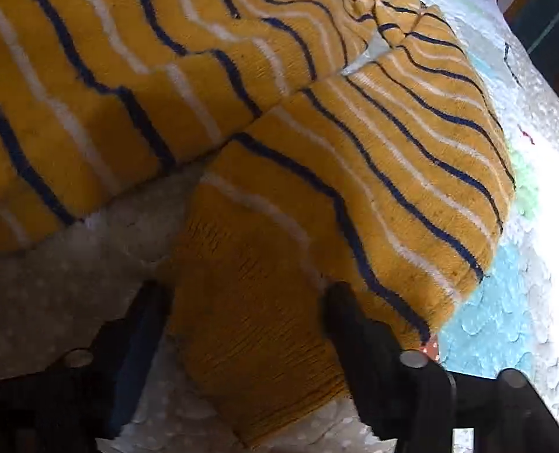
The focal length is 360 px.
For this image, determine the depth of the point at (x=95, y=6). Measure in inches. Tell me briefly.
Looks like 4.8 inches.
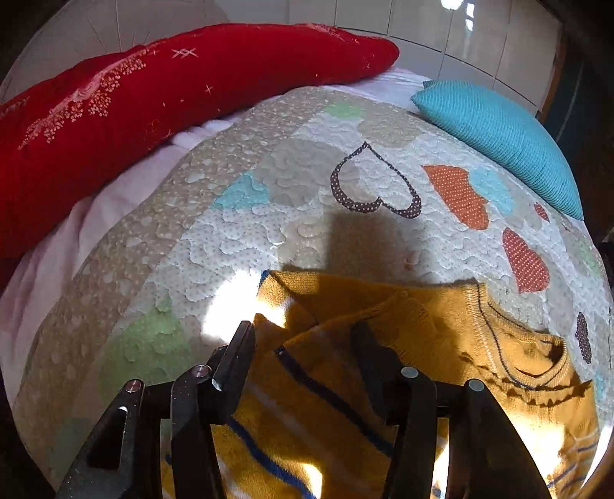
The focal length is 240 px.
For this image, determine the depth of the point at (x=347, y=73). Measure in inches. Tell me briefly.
Looks like 17.5 inches.
